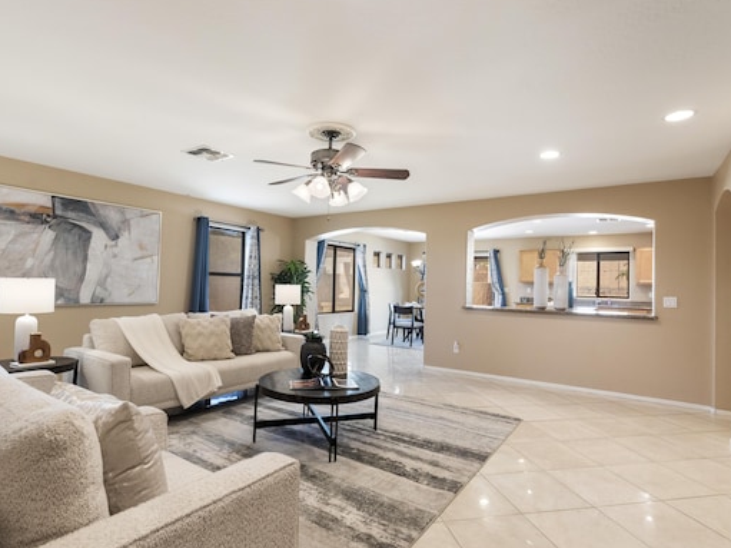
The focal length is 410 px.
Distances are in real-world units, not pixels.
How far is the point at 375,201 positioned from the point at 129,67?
377cm

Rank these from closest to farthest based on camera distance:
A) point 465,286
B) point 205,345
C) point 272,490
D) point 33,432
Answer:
point 33,432
point 272,490
point 205,345
point 465,286

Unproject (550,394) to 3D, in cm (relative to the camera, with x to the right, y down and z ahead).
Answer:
(214, 140, 478)

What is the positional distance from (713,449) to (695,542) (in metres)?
1.60

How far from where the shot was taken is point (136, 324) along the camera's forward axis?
3855 mm

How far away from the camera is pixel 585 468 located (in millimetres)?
2800

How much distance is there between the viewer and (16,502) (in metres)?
0.85

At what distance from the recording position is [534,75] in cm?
237

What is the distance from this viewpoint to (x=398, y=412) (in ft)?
12.8

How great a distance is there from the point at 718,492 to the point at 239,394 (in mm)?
3952

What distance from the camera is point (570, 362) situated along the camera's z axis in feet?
16.2

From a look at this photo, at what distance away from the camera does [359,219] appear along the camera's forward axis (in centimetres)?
672

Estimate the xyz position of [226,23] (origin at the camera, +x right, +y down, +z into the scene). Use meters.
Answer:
(-0.66, -1.19, 1.99)

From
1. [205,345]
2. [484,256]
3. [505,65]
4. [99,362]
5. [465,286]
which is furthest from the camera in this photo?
[484,256]

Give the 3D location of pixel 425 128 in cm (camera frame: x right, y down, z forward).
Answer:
(45, -110, 316)

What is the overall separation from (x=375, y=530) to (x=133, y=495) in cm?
134

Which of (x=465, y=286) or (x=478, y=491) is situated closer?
(x=478, y=491)

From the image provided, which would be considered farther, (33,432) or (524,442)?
(524,442)

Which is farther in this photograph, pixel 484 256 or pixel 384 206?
pixel 484 256

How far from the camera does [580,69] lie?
7.57ft

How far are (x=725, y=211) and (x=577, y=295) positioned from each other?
5.63 metres

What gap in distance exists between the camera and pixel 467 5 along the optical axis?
1.82 meters

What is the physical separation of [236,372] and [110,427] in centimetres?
294
